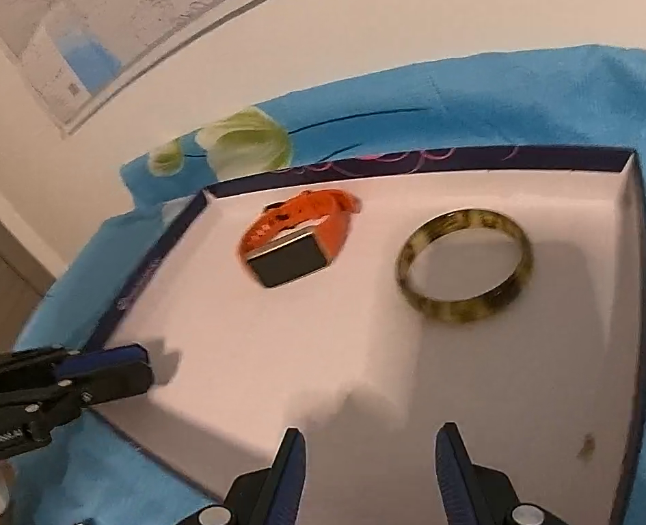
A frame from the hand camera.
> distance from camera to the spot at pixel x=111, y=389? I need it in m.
I'd estimate 0.194m.
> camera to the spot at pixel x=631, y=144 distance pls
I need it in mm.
204mm or so.
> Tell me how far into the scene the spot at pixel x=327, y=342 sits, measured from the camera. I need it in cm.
That's 18.8cm.
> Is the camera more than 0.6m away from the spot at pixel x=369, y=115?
No.
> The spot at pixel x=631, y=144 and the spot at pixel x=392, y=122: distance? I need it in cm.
About 16.9cm, straight-line.
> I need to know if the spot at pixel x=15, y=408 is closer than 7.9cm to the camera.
No.
